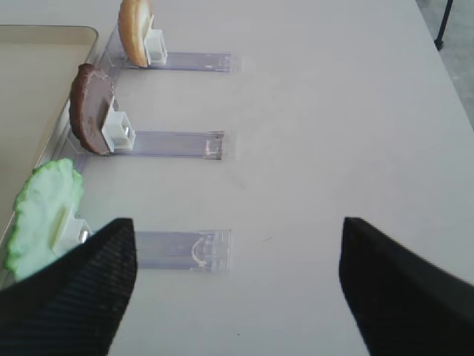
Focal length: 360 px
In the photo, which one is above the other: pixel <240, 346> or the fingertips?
The fingertips
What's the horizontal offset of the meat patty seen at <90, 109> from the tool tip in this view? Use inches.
Left: 5.5 inches
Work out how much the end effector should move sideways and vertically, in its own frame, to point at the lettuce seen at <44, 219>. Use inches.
Left: 5.7 inches, down: 2.7 inches
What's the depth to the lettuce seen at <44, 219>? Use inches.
10.7 inches
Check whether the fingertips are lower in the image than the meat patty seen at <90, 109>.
Yes
